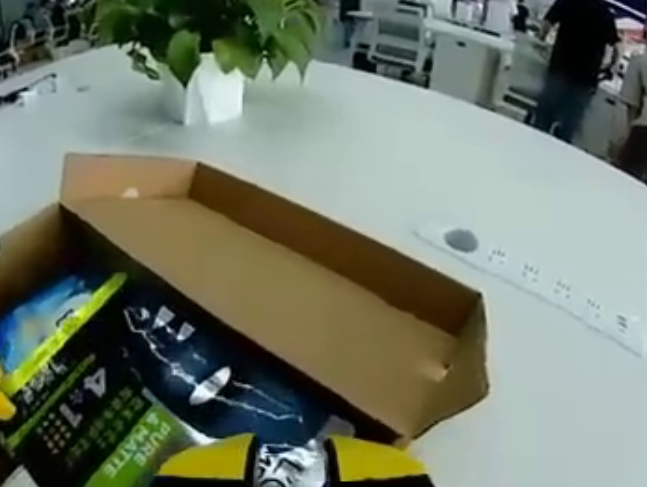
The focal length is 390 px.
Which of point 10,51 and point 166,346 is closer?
point 166,346

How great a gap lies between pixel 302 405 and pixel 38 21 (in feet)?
22.15

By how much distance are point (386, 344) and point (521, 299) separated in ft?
0.64

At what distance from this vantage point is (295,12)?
0.55 m

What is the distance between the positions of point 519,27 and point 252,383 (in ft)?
20.37

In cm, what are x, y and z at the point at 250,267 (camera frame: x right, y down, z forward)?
(-5.0, 1.7, 26.9)

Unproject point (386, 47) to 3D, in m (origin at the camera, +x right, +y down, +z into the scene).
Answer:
(0.546, -1.613, 2.934)

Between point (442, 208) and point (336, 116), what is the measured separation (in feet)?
1.02

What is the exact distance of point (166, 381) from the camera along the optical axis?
16.7cm

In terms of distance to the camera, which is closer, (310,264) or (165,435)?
(165,435)

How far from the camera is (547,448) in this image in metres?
0.23

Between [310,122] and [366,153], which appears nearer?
[366,153]

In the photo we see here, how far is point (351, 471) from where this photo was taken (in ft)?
0.28

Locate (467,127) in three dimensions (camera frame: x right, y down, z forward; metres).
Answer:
(0.288, -0.231, 0.726)

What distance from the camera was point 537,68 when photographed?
235.9 centimetres

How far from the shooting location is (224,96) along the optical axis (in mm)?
605

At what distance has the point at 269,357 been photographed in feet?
0.58

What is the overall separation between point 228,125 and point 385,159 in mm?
259

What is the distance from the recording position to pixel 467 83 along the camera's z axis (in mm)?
2692

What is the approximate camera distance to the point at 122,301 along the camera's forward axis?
19.7 cm

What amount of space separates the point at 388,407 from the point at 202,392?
0.09m

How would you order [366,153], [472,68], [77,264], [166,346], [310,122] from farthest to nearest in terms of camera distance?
1. [472,68]
2. [310,122]
3. [366,153]
4. [77,264]
5. [166,346]

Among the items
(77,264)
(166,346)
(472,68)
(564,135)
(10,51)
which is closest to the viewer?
(166,346)
